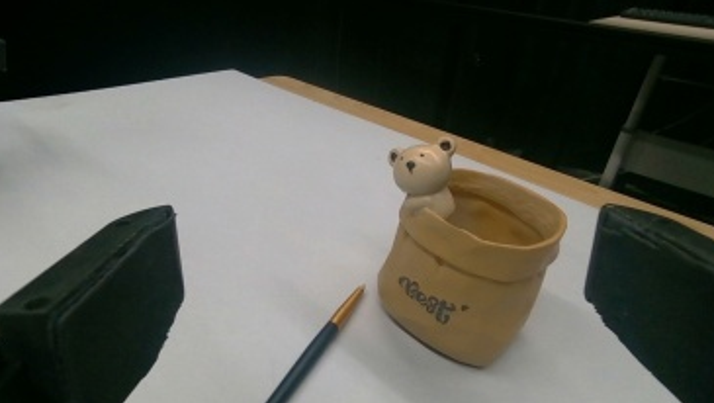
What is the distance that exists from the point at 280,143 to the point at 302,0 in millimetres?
1082

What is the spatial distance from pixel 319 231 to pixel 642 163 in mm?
1604

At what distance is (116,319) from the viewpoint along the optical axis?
0.196 feet

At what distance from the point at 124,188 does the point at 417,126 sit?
1.241 feet

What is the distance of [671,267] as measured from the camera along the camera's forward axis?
7.1cm

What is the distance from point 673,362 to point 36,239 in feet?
1.10

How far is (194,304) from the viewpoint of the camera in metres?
0.24

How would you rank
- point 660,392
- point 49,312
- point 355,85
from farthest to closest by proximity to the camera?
point 355,85, point 660,392, point 49,312

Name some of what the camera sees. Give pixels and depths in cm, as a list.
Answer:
- tan sack-shaped pot [470, 270]: 19.3 cm

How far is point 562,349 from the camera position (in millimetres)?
241

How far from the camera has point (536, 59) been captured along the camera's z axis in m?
1.92

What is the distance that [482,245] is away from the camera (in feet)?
0.61

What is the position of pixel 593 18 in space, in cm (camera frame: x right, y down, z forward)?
(92.5, -71.7, 166.5)

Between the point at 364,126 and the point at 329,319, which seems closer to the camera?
the point at 329,319

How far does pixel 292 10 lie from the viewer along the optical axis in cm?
132.6

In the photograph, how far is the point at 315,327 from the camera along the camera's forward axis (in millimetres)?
237

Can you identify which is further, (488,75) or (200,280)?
(488,75)

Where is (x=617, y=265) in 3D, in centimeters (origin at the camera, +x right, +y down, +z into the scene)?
(4.8, 1.2, 8.0)
